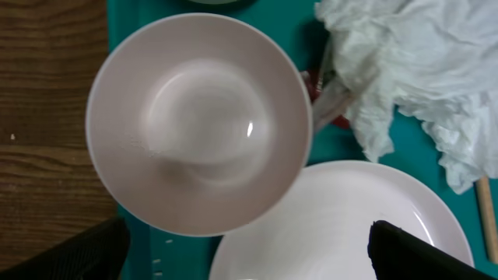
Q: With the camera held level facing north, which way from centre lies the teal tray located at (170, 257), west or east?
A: west
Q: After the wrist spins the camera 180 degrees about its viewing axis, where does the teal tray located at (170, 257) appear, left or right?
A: right
